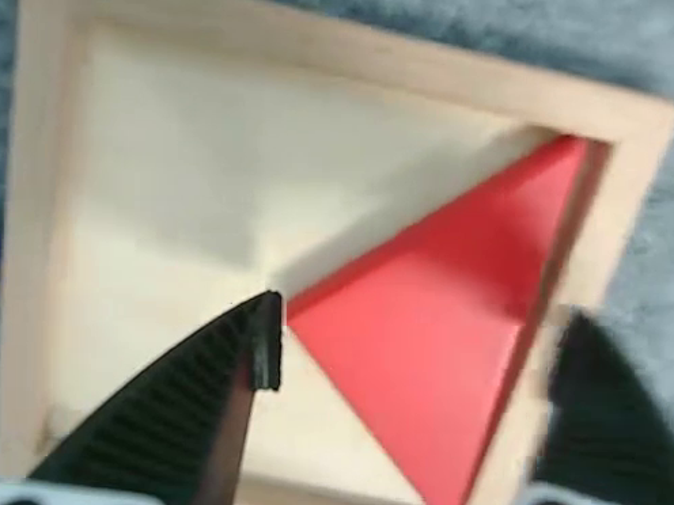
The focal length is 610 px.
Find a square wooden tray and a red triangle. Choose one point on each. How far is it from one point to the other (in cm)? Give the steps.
Square wooden tray: pixel (322, 38), depth ≈ 11.0 cm
Red triangle: pixel (451, 304), depth ≈ 12.6 cm
Gap across the image ≈ 5.7 cm
Depth gap = 12.6 - 11.0 = 1.6 cm
Total distance = √(gap across the image² + depth gap²) = √(5.7² + 1.6²) = 5.9 cm
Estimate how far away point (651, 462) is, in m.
0.080
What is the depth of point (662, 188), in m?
0.125
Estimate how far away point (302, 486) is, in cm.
15.0
